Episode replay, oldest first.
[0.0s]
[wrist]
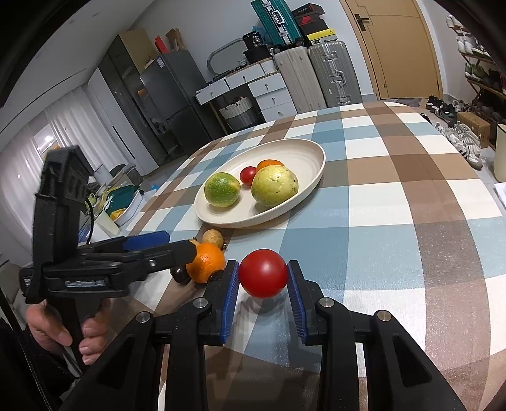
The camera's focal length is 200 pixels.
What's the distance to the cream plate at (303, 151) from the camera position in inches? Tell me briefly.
Roughly 12.5 in from the viewpoint.

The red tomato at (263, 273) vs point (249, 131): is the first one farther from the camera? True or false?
False

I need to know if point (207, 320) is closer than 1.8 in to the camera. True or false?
False

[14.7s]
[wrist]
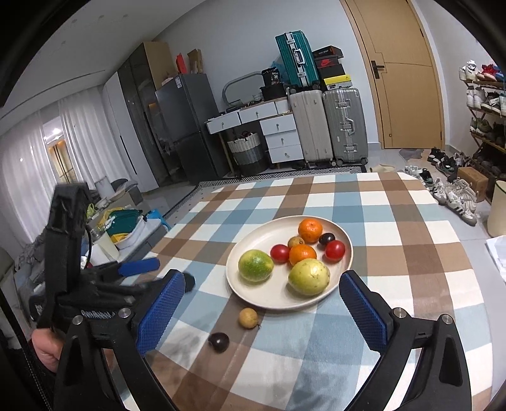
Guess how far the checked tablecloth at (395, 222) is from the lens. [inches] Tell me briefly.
13.2 in, roughly.

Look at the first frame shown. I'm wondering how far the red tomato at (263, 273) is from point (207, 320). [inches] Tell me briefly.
2.2 in or so.

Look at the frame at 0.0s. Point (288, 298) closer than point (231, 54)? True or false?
True

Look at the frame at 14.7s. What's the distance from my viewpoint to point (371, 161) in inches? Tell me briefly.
Depth: 73.8 in.

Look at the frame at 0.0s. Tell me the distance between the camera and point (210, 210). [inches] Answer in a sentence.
The depth is 12.0 in.

